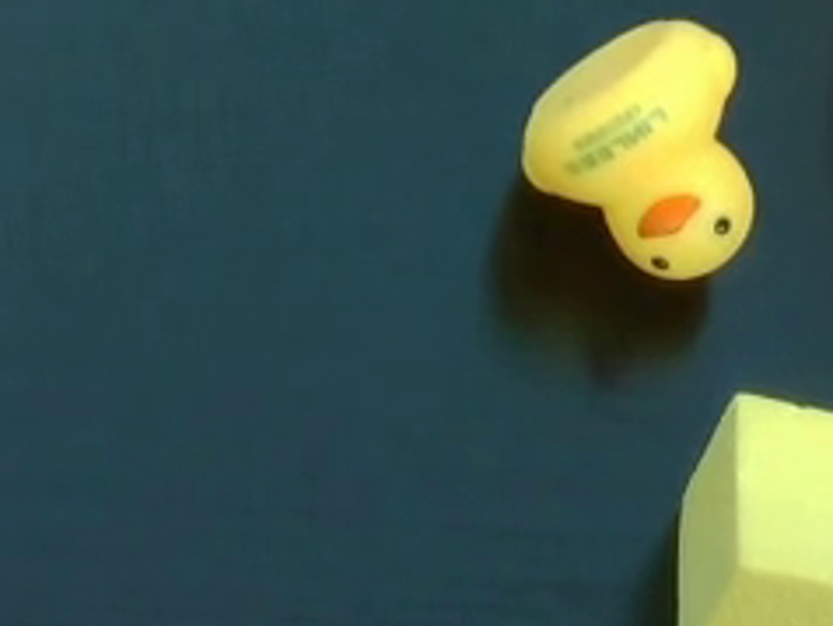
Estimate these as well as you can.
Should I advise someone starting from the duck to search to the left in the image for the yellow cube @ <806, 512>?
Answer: no
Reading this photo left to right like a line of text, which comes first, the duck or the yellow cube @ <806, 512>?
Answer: the duck
